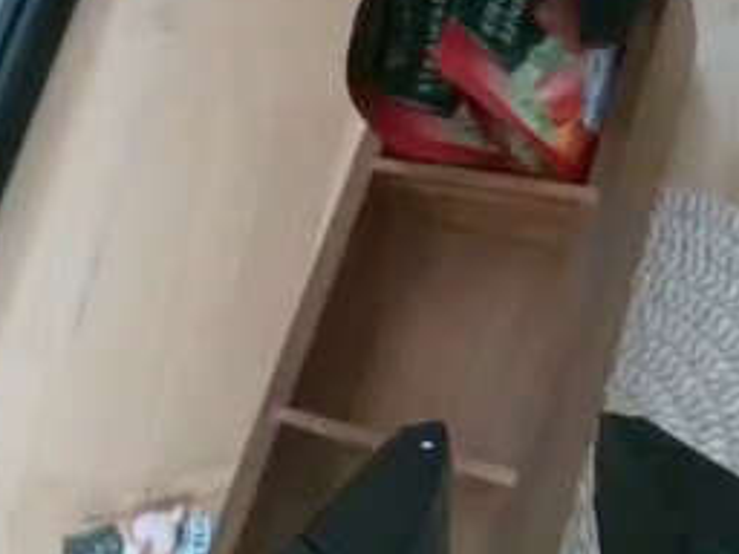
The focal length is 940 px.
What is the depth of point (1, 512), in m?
0.337
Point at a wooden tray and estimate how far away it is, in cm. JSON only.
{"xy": [460, 313], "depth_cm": 29.6}
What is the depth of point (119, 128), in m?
0.391
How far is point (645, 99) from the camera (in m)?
0.261
